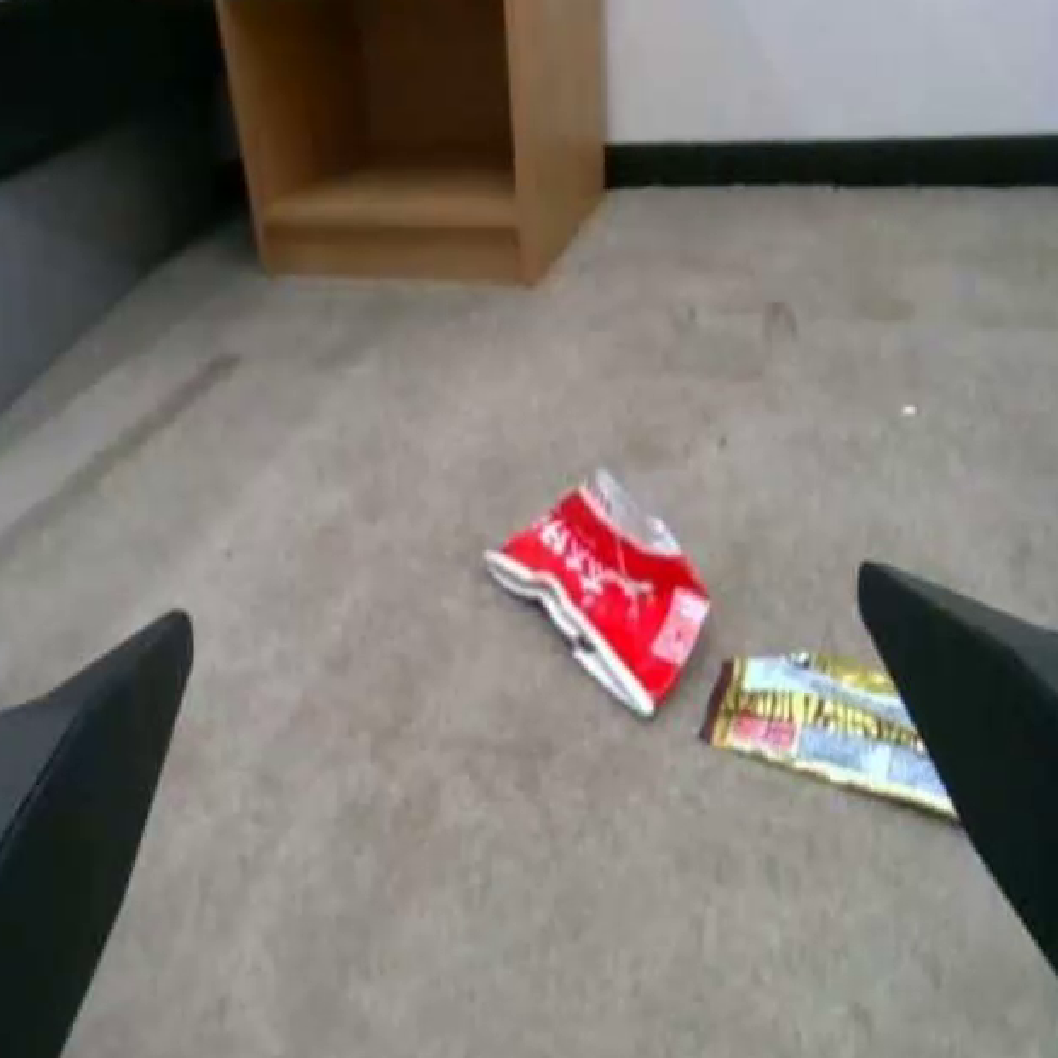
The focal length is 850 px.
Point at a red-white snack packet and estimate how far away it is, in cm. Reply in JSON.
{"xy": [600, 563], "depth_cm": 57.6}
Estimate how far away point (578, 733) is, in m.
0.491
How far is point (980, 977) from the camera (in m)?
0.360
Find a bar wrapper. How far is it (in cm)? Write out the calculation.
Pixel: (822, 716)
Edge pixels: (826, 779), (860, 667)
Size in pixels = sqrt((860 - 826)^2 + (779 - 667)^2) = 117 px
Physical size ≈ 6.8 cm
Depth = focal length * physical size / size in pixels = 850 * 6.8 / 117 = 49.4 cm
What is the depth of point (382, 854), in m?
0.449
